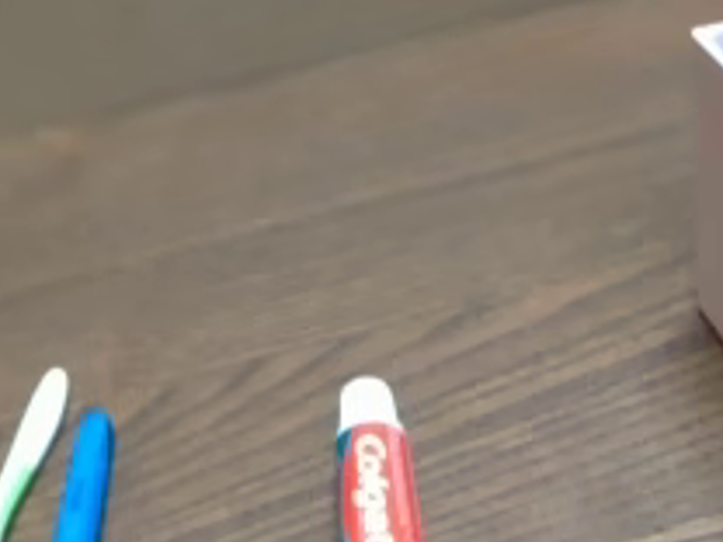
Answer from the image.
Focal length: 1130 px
**Does the spot at pixel [662, 244] appear closer to the camera than the spot at pixel [603, 26] in this picture?**
yes

**Is the spot at pixel [151, 151] farther from the camera than the spot at pixel [450, 324], or is it the other way around?**
spot at pixel [151, 151]

**How far is the spot at pixel [488, 196] from me, looking through this camera (m)? Just the number.**
0.47

**Measure how far the spot at pixel [345, 449] and the spot at pixel [623, 154] are from each other. Answer in m. Just the number.**
0.21

